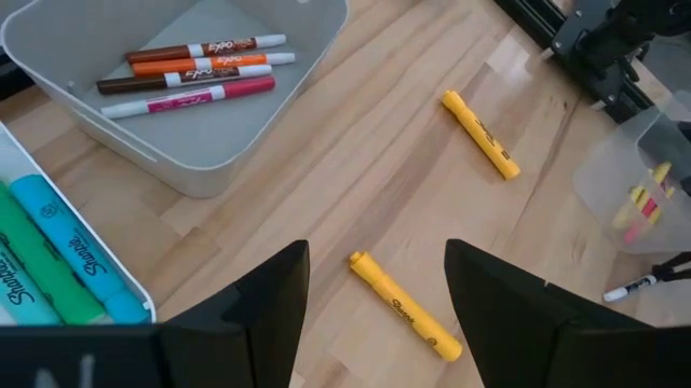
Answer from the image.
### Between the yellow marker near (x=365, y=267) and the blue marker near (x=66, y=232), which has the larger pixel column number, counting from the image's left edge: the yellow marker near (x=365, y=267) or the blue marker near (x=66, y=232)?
the yellow marker

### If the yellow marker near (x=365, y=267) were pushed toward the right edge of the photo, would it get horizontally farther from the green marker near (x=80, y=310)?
yes

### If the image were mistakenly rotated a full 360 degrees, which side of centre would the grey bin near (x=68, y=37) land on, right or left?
left

